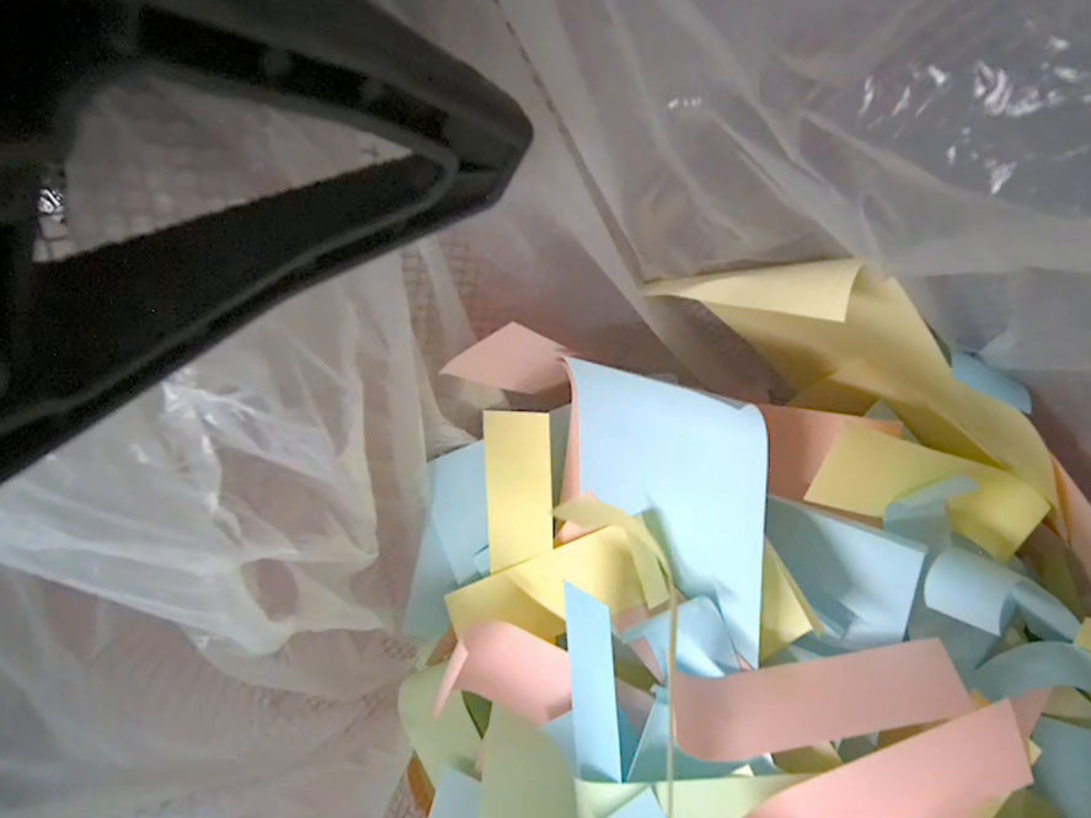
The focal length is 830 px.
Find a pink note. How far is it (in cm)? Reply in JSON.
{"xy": [884, 688], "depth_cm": 18.2}
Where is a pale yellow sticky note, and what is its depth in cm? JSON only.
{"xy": [876, 468], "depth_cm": 18.4}
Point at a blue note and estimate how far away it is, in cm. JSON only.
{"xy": [672, 458], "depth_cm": 18.5}
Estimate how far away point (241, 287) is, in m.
0.096
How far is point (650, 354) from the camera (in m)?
0.203
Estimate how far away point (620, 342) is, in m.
0.202
